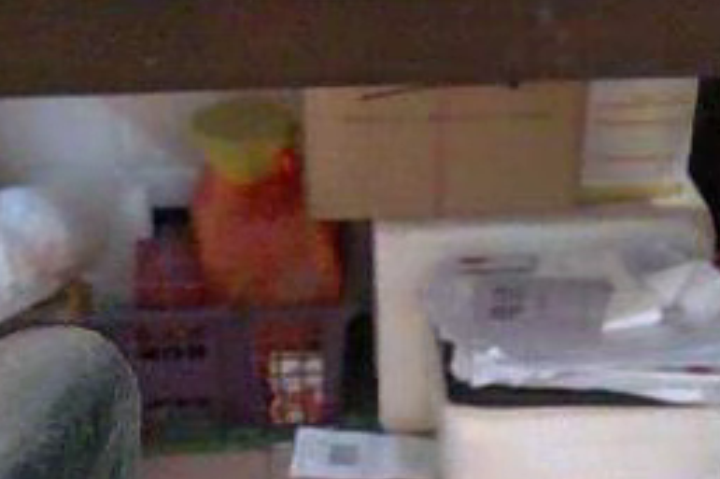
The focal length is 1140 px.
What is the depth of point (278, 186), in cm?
128.2
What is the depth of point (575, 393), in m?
1.114
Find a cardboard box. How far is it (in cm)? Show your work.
Position in the image: (396, 152)
Edges: (306, 154), (581, 150)
Size in pixels = √((581 − 306)² + (154 − 150)²) = 275 px
Physical size ≈ 30.3 cm
Depth = focal length × physical size / size in pixels = 1140 × 30.3 / 275 = 125.6 cm
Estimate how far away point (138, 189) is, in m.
1.436
